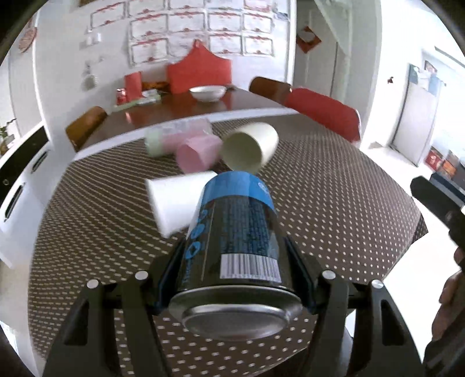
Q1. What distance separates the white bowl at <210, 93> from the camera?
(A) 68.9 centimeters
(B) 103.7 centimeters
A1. A

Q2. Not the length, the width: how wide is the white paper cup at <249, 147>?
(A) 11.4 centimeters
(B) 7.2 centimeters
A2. B

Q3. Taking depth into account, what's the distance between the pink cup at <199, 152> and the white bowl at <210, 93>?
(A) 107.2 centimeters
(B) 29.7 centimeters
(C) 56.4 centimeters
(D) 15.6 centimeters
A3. C

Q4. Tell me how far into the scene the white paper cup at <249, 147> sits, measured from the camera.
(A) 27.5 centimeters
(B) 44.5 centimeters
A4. A

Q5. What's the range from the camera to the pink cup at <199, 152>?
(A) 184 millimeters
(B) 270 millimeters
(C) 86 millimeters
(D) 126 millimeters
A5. B

